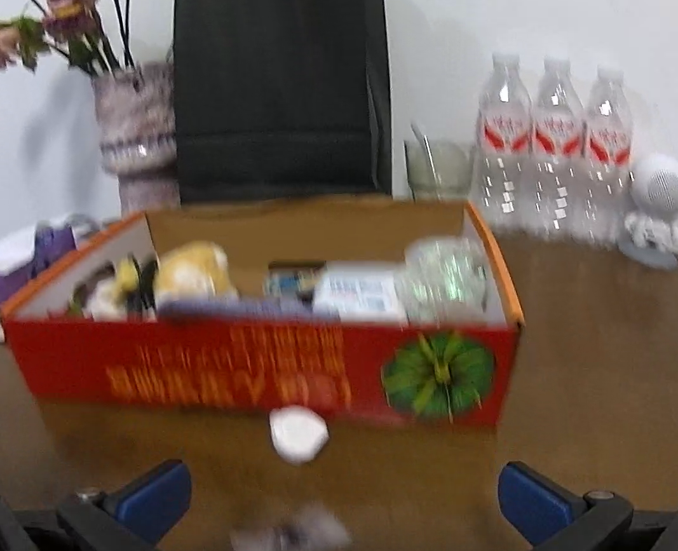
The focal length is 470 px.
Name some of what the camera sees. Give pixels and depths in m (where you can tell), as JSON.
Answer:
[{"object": "red cardboard box", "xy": [243, 368], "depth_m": 0.248}, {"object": "blurred white packet", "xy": [289, 540], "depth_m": 0.185}, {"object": "glass", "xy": [437, 168]}]

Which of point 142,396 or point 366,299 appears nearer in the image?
point 142,396

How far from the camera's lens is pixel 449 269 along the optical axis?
0.29 m

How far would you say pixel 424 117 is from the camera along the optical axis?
58.4 cm

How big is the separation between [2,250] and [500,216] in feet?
1.88

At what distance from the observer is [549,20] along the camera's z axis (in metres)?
0.48

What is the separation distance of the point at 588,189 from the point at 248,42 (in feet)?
1.42

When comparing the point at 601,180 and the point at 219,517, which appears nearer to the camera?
the point at 219,517

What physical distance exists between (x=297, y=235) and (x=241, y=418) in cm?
22.2

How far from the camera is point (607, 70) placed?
458 mm

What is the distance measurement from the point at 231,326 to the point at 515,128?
0.42 metres

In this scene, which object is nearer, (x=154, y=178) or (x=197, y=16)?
(x=197, y=16)

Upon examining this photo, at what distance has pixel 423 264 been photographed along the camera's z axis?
0.30 meters

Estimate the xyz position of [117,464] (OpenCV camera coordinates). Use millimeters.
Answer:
(-127, 103, 232)

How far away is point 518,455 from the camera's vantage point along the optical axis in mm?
228

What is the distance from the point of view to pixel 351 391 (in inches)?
9.70

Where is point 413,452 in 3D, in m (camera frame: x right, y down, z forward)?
(0.040, 0.093, 0.236)

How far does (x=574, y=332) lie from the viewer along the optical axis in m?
0.35
